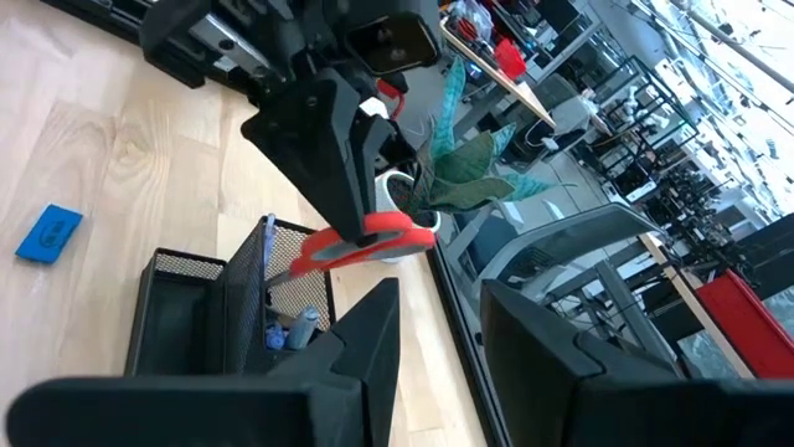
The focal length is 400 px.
Input: Should the TCP slide left or right to align with the scissors?
a. left b. right
Output: a.
Input: How far ahead of the fingertips is the small blue block, measured along the gripper's pointing direction?
a. 0.244 m b. 0.086 m c. 0.145 m d. 0.411 m
Output: c.
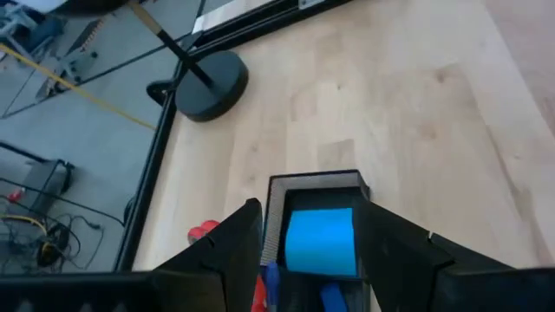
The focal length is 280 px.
Input: Should the TCP slide left or right to align with the blue eraser @ <330, 293>?
a. left b. right
Output: b.
Input: How far ahead of the fingertips is the blue eraser @ <330, 293>, measured along the gripper's pointing direction?
a. 0.264 m b. 0.125 m
Output: b.
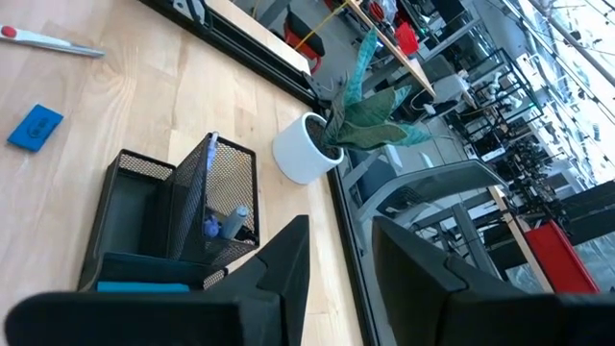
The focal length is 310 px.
Input: Should the TCP slide left or right to align with the potted plant?
a. left b. right
Output: b.
Input: How far ahead of the fingertips is the scissors, measured along the gripper's pointing direction?
a. 0.338 m b. 0.141 m c. 0.218 m d. 0.091 m
Output: c.
